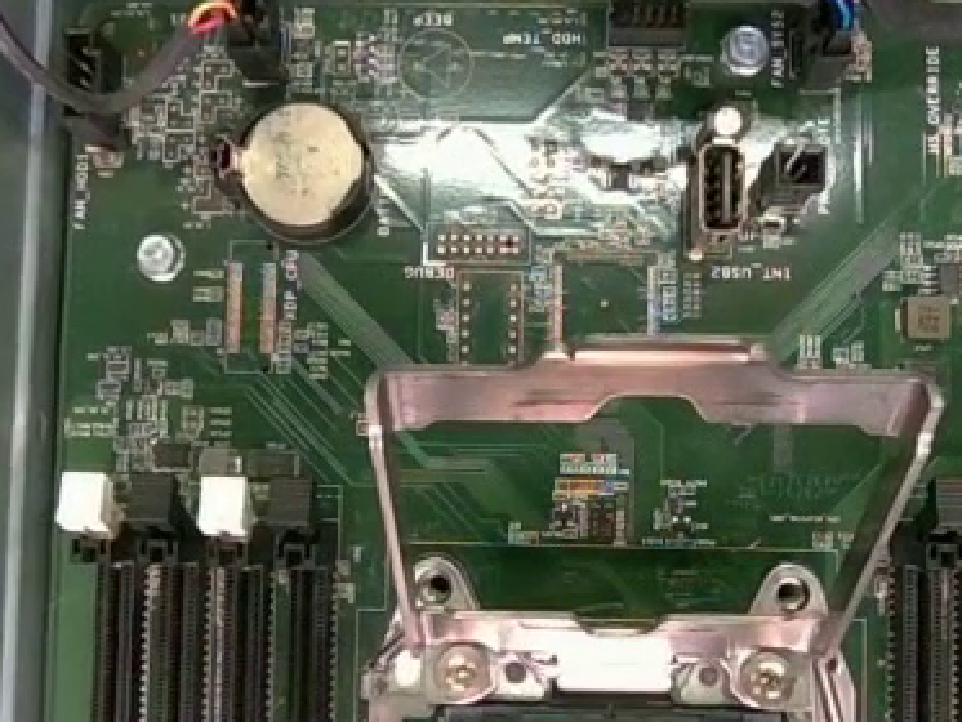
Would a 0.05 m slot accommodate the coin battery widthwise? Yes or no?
Yes

